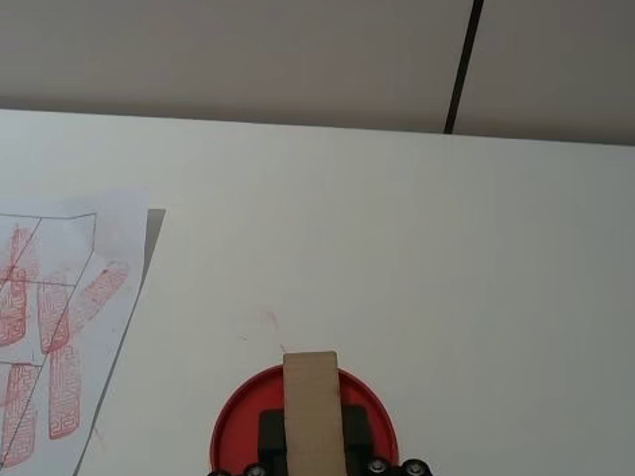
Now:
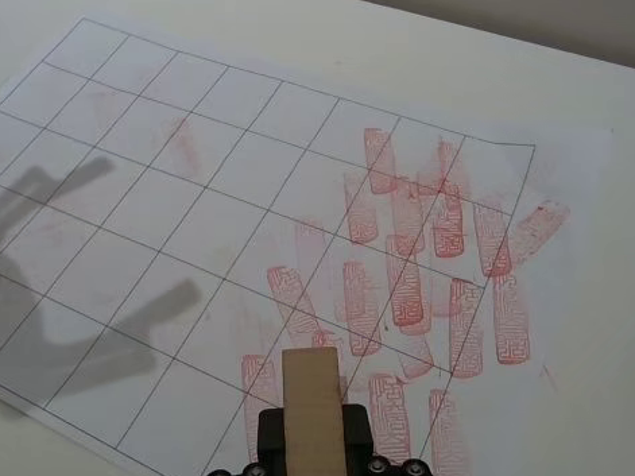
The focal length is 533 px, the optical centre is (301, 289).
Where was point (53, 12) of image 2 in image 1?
out of view
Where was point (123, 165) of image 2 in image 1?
out of view
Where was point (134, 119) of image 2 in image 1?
out of view
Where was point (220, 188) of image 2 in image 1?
out of view
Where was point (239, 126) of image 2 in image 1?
out of view
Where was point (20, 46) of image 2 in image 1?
out of view
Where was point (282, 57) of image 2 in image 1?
out of view
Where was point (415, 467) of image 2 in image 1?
on the gripper
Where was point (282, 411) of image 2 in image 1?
on the gripper
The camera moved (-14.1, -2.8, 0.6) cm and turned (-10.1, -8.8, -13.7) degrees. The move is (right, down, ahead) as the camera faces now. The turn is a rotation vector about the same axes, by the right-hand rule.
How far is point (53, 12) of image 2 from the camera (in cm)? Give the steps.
Match in image 1: out of view, so can't triangulate
Depth by eye ~ 28.6 cm
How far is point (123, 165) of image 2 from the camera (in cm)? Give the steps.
Match in image 1: out of view, so can't triangulate
Depth by eye ~ 24.6 cm
